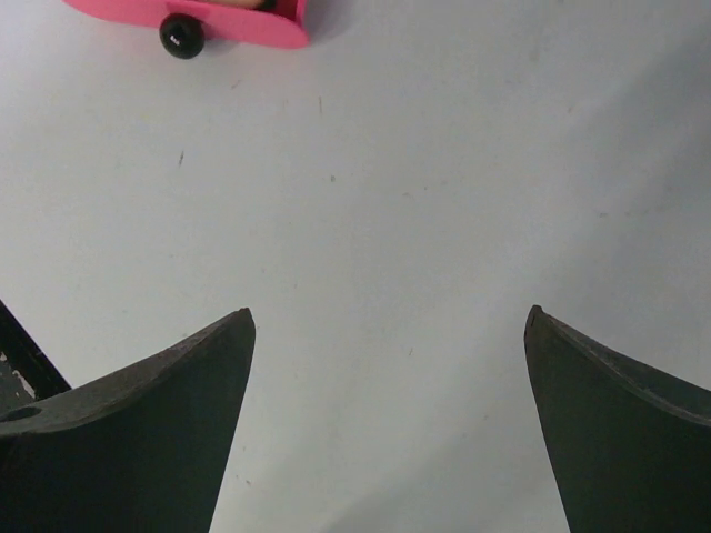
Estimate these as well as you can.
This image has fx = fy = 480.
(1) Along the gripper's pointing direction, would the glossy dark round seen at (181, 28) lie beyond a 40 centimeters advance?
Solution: Nope.
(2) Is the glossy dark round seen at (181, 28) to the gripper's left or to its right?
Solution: Left, no doubt.
